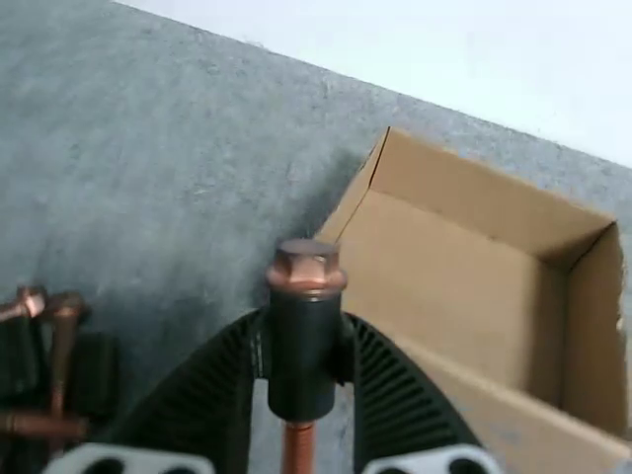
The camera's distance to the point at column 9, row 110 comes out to 31.8 centimeters.
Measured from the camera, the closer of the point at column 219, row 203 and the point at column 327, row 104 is the point at column 219, row 203.
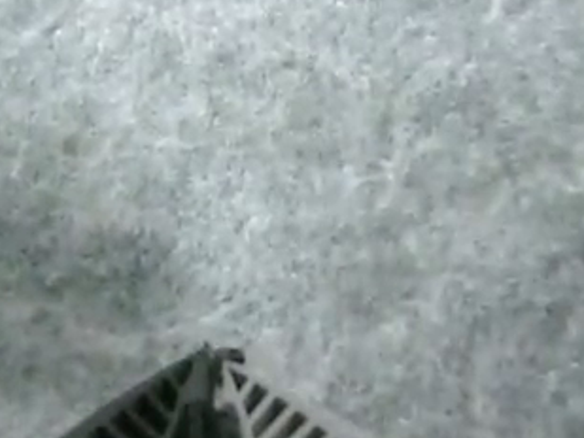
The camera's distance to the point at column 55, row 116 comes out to 15.9 centimeters.
